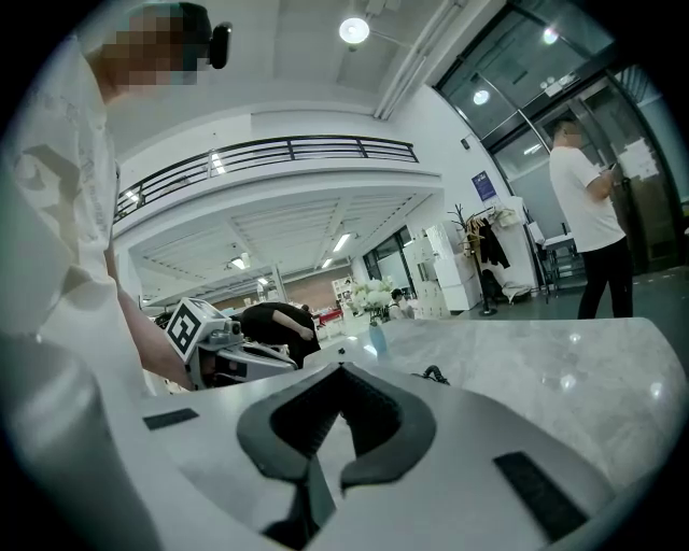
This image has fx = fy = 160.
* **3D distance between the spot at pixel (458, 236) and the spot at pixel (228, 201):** 3.30 m
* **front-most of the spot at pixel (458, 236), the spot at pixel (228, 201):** the spot at pixel (228, 201)
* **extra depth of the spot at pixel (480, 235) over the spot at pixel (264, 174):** 0.37 m
